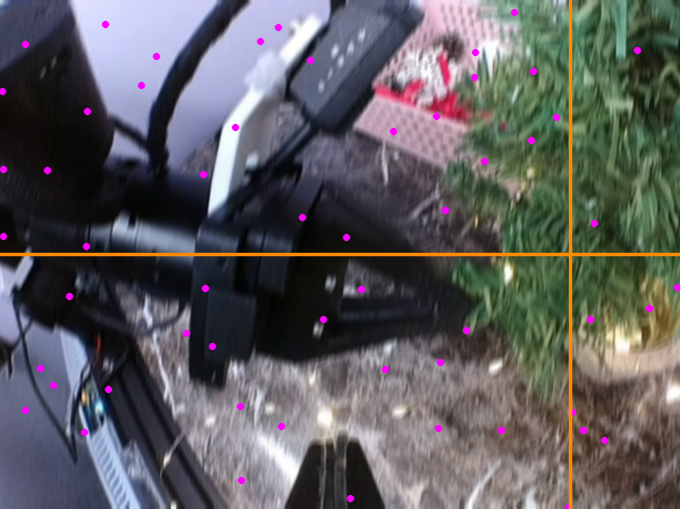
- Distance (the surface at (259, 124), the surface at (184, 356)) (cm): 32.5
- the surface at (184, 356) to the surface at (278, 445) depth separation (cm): 9.0
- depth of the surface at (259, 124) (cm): 12.9
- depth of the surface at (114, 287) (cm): 50.1
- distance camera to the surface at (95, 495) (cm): 32.1
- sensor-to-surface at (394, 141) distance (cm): 41.8
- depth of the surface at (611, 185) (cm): 9.1
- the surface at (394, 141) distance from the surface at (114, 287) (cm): 42.2
